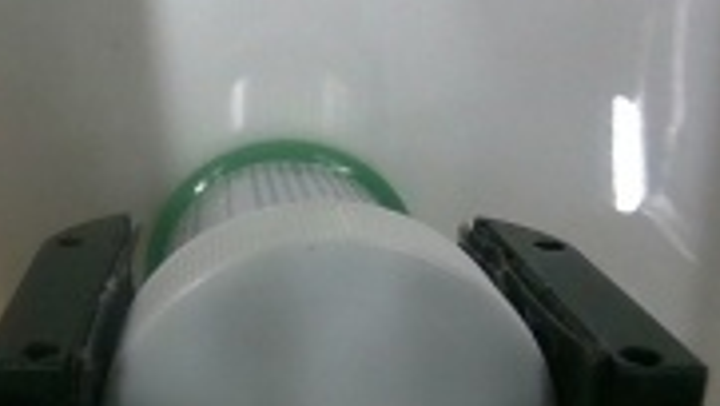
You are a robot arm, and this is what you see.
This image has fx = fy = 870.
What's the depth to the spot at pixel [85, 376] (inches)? 2.9 inches.
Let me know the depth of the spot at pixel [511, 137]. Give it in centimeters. 12.9 centimeters.
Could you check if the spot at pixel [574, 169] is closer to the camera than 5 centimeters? No.
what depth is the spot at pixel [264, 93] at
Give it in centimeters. 12.2 centimeters.
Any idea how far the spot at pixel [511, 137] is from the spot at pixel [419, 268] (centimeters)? 5.7 centimeters.
